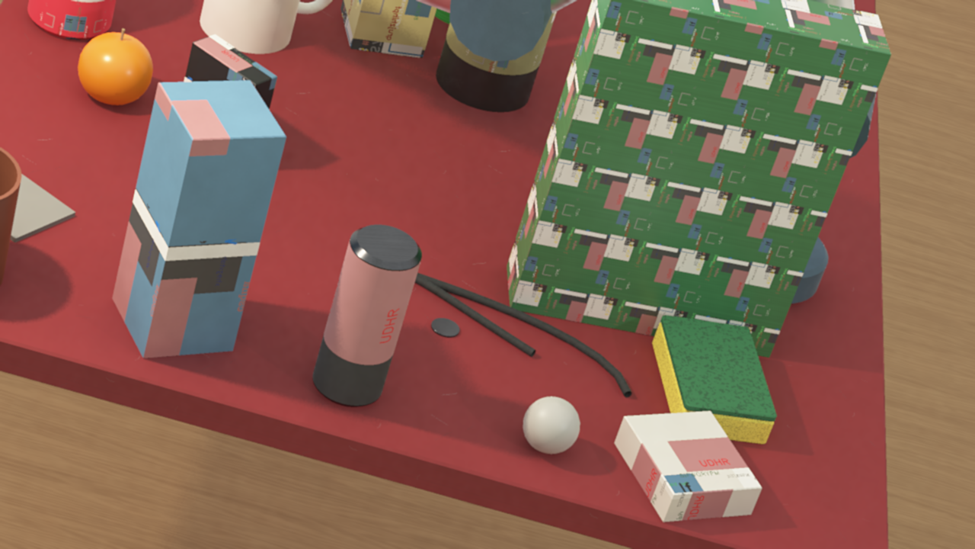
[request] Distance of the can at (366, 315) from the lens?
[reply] Around 1.80 metres
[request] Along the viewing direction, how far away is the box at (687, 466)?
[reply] Around 1.86 metres
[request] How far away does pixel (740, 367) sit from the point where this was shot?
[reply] Around 1.98 metres
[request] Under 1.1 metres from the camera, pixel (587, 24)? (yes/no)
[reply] No
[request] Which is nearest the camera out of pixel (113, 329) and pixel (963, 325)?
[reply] Pixel (113, 329)
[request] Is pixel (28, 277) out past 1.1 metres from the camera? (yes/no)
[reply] Yes
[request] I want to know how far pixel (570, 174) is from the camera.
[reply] Around 1.94 metres
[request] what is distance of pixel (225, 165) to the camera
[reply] Around 1.76 metres
